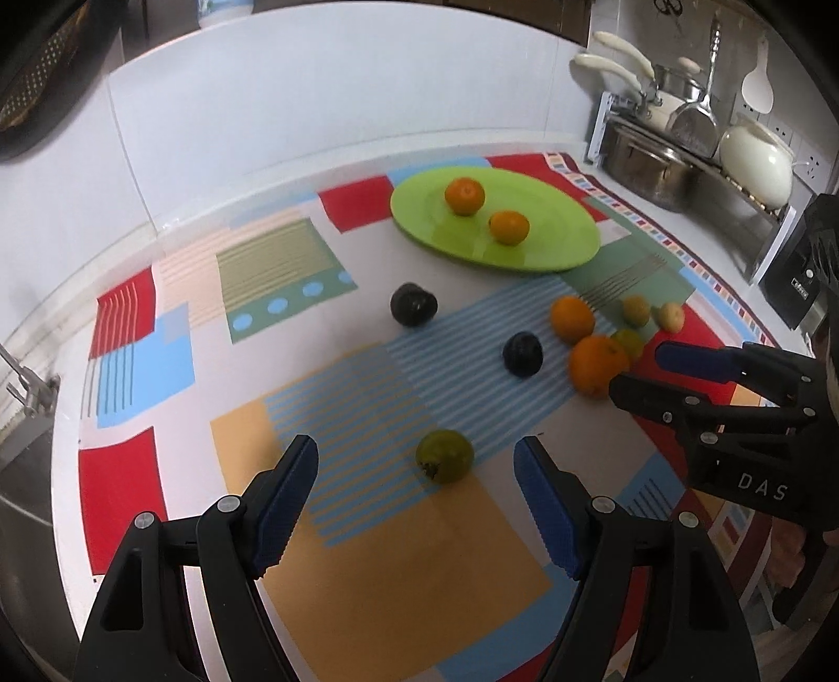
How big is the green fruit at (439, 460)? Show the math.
Physical span ≈ 2.6 cm
Edge pixels: (425, 475), (464, 436)
Span in the image = √((464 - 425)² + (475 - 436)²) = 55 px
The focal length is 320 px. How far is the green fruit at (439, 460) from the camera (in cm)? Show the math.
Distance = focal length · physical span / span in the image = 320 · 2.6 / 55 = 15.1 cm
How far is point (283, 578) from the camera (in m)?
0.123
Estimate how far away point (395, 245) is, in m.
0.279
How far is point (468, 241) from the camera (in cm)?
27.2
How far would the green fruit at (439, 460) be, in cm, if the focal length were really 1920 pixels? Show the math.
Distance = focal length · physical span / span in the image = 1920 · 2.6 / 55 = 90.8 cm
